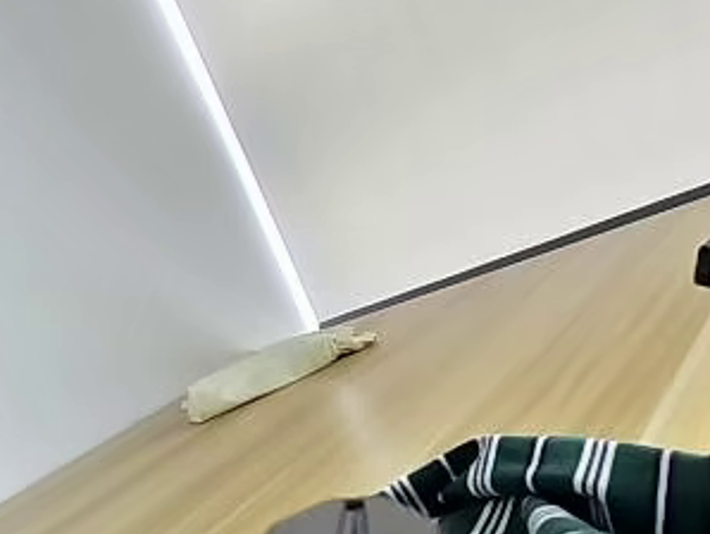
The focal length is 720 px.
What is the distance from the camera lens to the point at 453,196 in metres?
0.978

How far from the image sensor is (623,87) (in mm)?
876

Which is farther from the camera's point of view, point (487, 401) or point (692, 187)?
point (692, 187)

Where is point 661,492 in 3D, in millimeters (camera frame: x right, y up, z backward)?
(96, -70, -218)

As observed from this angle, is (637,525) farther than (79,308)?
No

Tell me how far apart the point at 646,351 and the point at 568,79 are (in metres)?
0.518

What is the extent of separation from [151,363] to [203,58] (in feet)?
1.393

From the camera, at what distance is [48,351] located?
81.5 centimetres

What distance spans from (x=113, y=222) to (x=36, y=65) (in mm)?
190

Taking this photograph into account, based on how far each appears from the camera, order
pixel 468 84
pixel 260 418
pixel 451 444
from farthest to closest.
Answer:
pixel 468 84 → pixel 260 418 → pixel 451 444

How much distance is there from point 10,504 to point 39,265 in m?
0.270

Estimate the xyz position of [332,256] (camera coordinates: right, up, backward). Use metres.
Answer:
(-0.033, 0.013, -1.060)

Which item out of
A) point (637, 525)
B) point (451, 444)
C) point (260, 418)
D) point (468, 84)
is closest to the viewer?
point (637, 525)

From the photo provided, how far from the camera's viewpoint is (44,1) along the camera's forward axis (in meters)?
0.943

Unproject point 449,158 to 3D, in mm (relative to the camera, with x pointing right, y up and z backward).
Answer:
(119, 131, -969)

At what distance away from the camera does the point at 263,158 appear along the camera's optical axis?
41.84 inches

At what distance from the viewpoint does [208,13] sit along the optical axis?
1.043 metres

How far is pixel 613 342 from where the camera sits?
0.497m

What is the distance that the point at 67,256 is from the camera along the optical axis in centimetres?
86.4

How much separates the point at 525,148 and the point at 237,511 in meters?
0.627

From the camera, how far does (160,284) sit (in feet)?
3.095

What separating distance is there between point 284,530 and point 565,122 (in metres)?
0.887

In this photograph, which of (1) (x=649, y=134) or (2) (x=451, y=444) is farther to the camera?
(1) (x=649, y=134)
